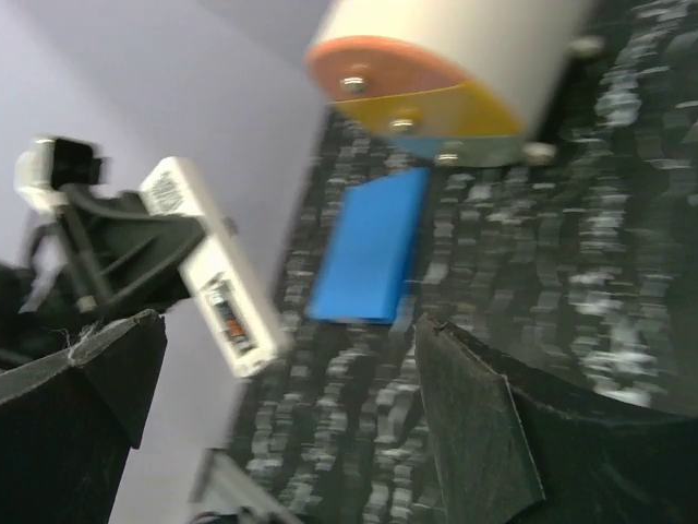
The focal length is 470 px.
Which is nearer in depth, the remote control at (212,280) or the surface at (193,441)?
a: the surface at (193,441)
b: the remote control at (212,280)
b: the remote control at (212,280)
What's the as-the-crow-flies distance from the surface at (401,277) to the remote control at (212,280)?
a: 171 millimeters
b: 370 millimeters
b: 370 millimeters
the surface at (105,234) vs the surface at (401,277), which is further away
a: the surface at (401,277)
b: the surface at (105,234)
a: the surface at (401,277)
In this picture, how far from the camera is the surface at (85,166)?
a: 678 millimeters
b: 355 millimeters
c: 1294 millimeters
b: 355 millimeters
Which is further into the scene, the surface at (361,310) or the surface at (683,175)?
a: the surface at (683,175)
b: the surface at (361,310)
b: the surface at (361,310)
Work out how far the surface at (615,311) is from the camera's viewpoint.
a: 418 millimeters
b: 156 millimeters
c: 256 millimeters
d: 96 millimeters
a: 418 millimeters
